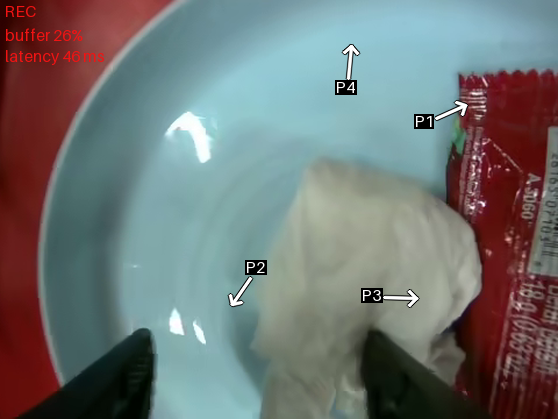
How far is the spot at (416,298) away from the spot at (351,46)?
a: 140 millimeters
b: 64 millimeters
b
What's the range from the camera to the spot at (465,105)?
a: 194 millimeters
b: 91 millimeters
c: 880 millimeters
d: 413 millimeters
b
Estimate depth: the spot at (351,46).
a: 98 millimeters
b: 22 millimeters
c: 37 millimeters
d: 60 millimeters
a
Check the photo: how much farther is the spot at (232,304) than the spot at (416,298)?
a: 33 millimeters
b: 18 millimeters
a
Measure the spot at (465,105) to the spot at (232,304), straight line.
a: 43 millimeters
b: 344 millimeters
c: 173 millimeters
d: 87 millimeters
d
